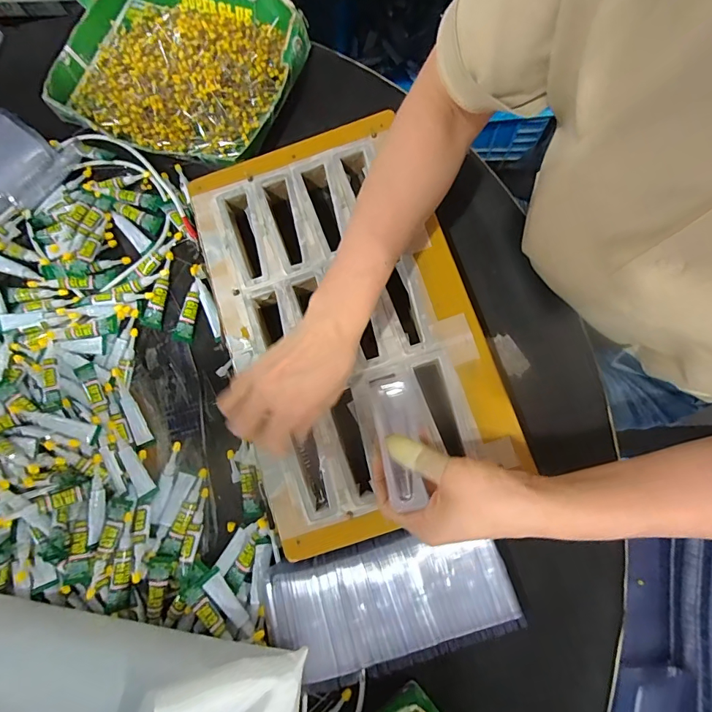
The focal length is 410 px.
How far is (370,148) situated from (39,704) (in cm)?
53.1

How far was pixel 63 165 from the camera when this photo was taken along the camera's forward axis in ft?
1.527

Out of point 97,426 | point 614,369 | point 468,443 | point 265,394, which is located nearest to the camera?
point 265,394

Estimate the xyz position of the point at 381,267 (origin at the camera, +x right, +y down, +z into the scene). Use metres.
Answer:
(0.020, -0.070, 0.328)

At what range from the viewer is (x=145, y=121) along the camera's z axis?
46.5cm

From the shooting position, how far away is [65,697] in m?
0.301

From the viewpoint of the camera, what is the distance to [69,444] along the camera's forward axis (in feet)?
1.257

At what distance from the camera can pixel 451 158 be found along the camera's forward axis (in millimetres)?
333

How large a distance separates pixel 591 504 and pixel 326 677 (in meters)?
0.255

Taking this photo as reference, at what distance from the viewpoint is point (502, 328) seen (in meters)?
0.406

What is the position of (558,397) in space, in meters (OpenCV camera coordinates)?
(0.192, 0.039, 0.394)

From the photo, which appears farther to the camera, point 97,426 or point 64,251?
point 64,251

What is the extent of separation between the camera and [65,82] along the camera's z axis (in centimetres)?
48.0

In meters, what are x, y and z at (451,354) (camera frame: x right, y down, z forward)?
(0.085, -0.001, 0.370)

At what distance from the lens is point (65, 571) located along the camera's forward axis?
362mm

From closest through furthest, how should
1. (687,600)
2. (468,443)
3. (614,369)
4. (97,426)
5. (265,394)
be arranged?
(265,394) → (468,443) → (97,426) → (614,369) → (687,600)

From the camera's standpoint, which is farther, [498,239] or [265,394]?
[498,239]

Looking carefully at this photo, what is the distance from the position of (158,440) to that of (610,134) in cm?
42.5

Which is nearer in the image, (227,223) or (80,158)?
(227,223)

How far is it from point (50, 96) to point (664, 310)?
62.7 cm

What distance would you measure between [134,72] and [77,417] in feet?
1.269

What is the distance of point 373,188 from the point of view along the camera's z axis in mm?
328

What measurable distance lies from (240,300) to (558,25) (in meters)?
0.306
